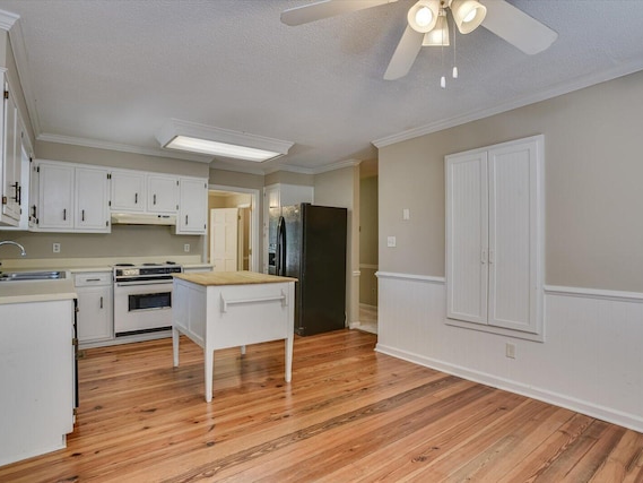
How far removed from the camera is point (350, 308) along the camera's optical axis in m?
5.18

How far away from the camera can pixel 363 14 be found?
1891 mm

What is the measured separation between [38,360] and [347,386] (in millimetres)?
2118

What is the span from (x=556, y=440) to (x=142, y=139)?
4728 millimetres

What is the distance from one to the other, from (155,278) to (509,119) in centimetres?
415

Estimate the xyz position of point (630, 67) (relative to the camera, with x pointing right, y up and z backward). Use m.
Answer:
(2.05, 1.15, -2.35)

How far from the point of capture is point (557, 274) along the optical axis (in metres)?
2.70

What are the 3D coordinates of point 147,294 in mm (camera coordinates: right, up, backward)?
(-2076, -635, -4436)

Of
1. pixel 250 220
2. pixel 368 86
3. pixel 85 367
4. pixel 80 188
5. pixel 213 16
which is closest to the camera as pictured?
pixel 213 16

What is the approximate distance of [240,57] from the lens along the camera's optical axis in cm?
238

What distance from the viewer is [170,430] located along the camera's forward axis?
237 centimetres

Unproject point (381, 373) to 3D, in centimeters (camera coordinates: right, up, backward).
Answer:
(56, -123, -336)

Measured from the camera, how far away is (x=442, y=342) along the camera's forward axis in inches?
137

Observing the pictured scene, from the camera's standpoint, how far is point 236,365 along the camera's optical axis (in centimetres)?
358

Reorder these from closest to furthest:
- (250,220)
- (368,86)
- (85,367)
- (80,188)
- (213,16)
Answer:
1. (213,16)
2. (368,86)
3. (85,367)
4. (80,188)
5. (250,220)

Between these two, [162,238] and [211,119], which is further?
[162,238]

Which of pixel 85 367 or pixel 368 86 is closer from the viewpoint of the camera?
pixel 368 86

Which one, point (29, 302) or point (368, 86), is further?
point (368, 86)

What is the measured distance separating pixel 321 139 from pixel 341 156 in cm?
84

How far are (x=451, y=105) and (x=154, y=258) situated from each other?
13.4ft

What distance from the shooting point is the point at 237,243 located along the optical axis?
663cm

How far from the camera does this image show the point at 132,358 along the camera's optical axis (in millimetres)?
3818

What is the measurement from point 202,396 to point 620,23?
11.9 feet
